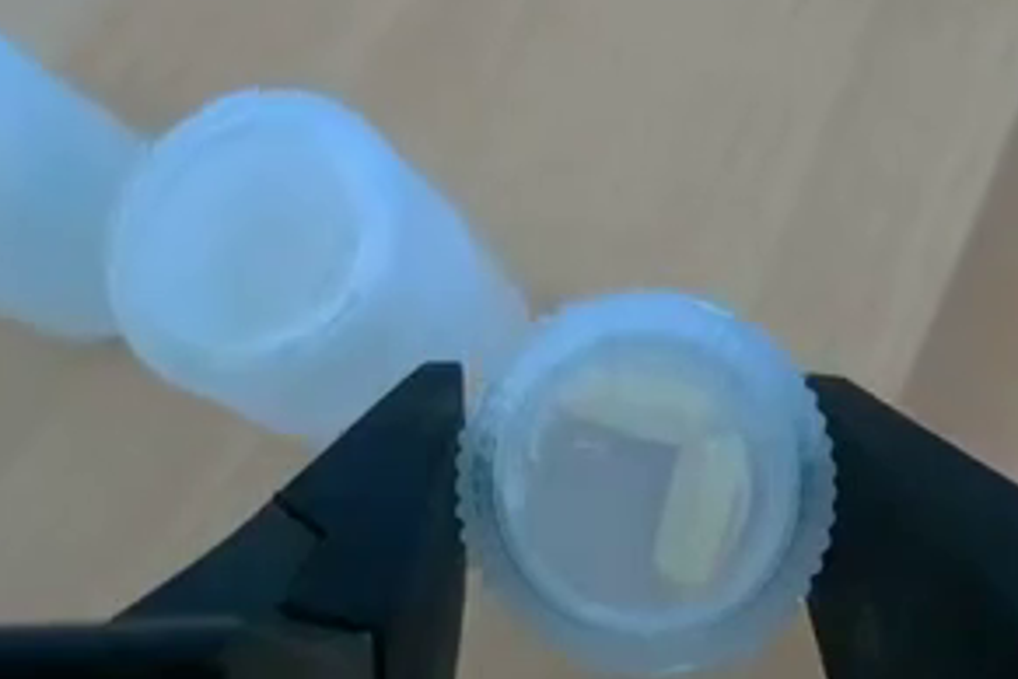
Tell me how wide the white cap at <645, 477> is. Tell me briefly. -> Something like 1.2 inches.
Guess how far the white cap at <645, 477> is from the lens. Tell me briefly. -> Its depth is about 3.7 inches.
